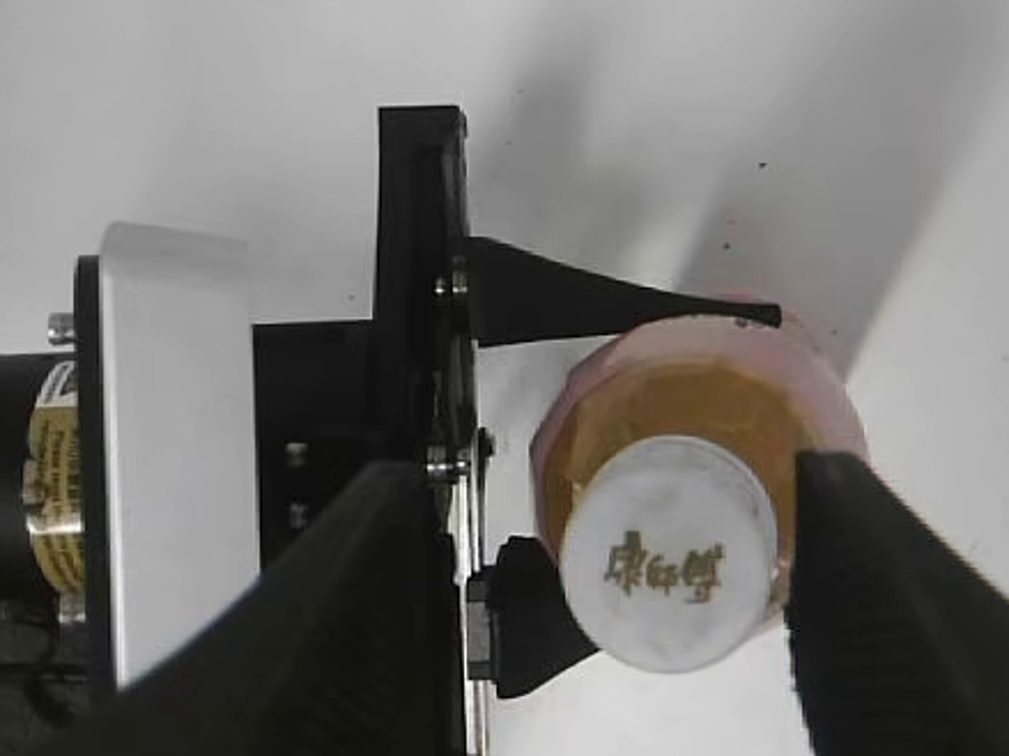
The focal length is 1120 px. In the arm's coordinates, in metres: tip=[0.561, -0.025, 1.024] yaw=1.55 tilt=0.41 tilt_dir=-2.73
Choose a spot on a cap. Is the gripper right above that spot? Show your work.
Cap: pixel (672, 587)
Going straight down, the gripper lands at: (645, 485)
Gap right in the image ≈ 0.003 m
Gap up in the image ≈ -0.012 m
Image right, in the arm's axes = (cos(yaw), sin(yaw)) = (cos(1.55), sin(1.55)) = (0.021, 1.000)
Image up, in the arm's axes = (-sin(yaw), cos(yaw)) = (-1.000, 0.021)
Move = gap right × image right + gap up × image up = 0.003 × (0.021, 1.000) + (-0.012) × (-1.000, 0.021) = (0.012, 0.003) m
New position = tip + move = (0.561, -0.025) + (0.012, 0.003) = (0.573, -0.022) m
Length of the move = √(0.012² + 0.003²) = 0.012 m
Lined up (within 0.02 m)? 0.012 < 0.02, so yes
